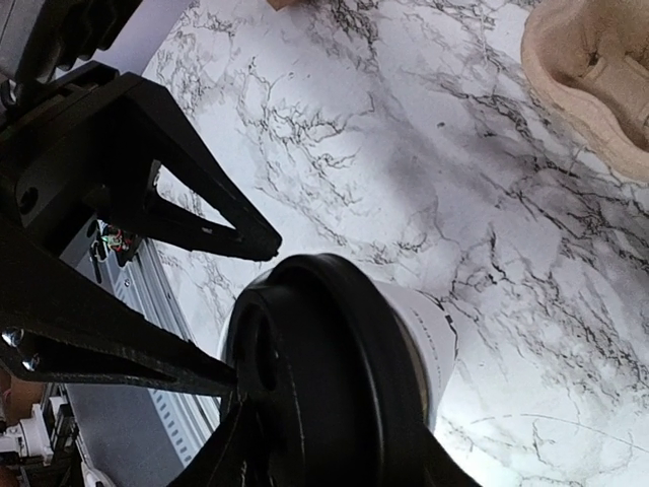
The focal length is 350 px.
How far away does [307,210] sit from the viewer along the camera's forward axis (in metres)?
0.253

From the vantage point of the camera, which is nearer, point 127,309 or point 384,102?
point 127,309

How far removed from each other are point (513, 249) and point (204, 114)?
1.049 feet

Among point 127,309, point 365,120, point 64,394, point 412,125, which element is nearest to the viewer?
point 127,309

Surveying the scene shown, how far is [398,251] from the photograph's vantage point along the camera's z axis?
0.694ft

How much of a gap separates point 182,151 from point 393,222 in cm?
14.1

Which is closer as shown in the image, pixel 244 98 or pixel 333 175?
pixel 333 175

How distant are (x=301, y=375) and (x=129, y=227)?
111 mm

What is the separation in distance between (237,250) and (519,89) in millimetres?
186

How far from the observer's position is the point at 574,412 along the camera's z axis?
139mm

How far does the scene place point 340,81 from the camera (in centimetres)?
25.0

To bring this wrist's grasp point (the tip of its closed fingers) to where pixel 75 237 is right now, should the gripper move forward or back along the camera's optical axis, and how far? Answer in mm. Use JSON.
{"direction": "forward", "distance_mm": 19}

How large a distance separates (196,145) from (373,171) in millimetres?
137

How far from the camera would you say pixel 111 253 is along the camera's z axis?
44.3cm

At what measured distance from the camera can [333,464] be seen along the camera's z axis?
6.9 centimetres

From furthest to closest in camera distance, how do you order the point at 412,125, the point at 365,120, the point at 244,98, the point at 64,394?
the point at 64,394 > the point at 244,98 > the point at 365,120 > the point at 412,125

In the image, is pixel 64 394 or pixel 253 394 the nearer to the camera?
pixel 253 394

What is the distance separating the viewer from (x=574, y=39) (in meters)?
0.122

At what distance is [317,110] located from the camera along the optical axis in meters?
0.259

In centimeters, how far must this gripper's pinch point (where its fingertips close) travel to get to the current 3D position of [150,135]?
10.7

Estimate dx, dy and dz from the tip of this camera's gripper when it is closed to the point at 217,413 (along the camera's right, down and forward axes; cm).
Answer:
(-9.3, 10.9, 19.7)

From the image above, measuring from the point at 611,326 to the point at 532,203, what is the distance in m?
0.082

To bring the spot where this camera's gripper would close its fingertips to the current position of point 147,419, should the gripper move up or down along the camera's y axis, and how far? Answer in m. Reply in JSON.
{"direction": "down", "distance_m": 0.169}

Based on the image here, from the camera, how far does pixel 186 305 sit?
32.6 centimetres

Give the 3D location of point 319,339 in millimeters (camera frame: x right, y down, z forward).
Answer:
(1, 23, 81)

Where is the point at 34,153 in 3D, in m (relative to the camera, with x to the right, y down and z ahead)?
(-0.074, -0.023, 0.070)

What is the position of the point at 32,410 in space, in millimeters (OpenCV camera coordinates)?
(-783, 468, 666)
